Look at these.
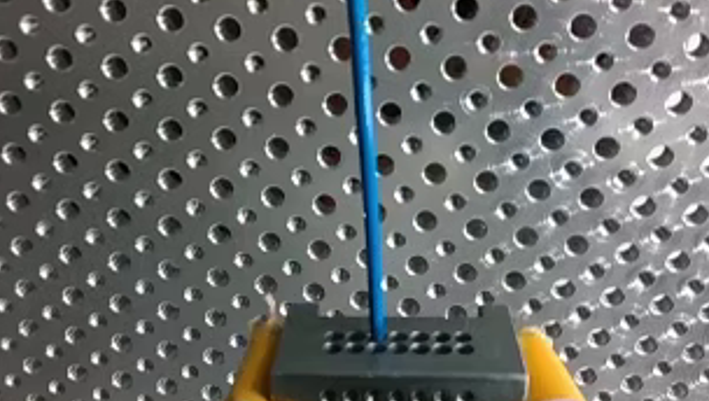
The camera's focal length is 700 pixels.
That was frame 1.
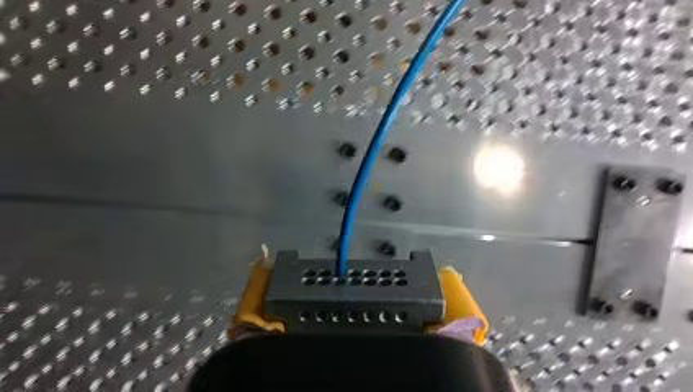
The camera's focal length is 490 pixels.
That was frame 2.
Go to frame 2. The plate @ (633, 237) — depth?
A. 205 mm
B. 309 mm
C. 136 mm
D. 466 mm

B. 309 mm

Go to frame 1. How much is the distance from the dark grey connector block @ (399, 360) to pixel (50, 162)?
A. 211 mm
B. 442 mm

A. 211 mm

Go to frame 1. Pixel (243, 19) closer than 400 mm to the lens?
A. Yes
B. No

A. Yes

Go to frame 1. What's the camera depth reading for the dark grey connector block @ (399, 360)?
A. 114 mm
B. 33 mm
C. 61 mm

A. 114 mm

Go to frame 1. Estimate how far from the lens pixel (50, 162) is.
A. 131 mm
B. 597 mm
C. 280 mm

C. 280 mm

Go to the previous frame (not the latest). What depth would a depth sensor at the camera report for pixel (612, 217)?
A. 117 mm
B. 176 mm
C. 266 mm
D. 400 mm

C. 266 mm

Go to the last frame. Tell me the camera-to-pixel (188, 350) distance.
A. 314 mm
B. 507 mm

A. 314 mm

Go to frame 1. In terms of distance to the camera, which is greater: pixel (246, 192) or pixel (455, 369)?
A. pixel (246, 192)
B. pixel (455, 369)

A. pixel (246, 192)

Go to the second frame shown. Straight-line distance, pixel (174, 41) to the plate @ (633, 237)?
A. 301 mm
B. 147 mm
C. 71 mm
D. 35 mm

A. 301 mm

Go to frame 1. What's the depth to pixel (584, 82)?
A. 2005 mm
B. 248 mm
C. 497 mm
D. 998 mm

B. 248 mm

